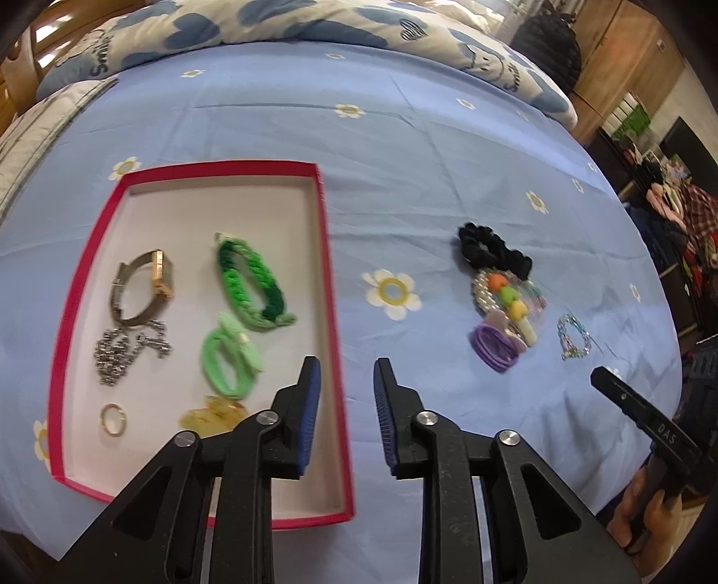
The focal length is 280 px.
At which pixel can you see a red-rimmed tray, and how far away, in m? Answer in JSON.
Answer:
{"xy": [323, 252], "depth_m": 0.205}

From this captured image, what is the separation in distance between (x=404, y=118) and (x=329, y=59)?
11.49 inches

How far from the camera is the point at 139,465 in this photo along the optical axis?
11.9cm

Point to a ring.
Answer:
(111, 418)

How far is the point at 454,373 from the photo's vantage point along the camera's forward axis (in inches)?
7.87

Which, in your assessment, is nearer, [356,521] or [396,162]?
[356,521]

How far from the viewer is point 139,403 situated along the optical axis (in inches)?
5.52

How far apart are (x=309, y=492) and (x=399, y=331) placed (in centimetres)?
13.3

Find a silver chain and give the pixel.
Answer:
(127, 350)

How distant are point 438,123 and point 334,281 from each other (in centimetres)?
36.3

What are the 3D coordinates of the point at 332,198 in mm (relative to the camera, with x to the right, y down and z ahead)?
(-13, -96, 260)

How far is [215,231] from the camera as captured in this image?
216 millimetres

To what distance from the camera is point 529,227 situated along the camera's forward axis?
315 mm

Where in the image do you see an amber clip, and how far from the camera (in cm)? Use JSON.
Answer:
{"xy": [210, 416], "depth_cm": 13.2}

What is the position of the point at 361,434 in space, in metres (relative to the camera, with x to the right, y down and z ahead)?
(0.010, 0.091, 0.166)

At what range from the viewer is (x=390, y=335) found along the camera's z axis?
20.5 centimetres

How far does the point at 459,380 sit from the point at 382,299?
90 mm

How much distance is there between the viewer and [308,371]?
0.11 metres

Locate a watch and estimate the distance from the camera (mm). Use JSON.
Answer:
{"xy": [142, 287], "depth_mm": 179}

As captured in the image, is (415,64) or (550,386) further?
(415,64)

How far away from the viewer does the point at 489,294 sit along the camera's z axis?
231mm

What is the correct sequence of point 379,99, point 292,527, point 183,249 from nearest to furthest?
point 292,527
point 183,249
point 379,99
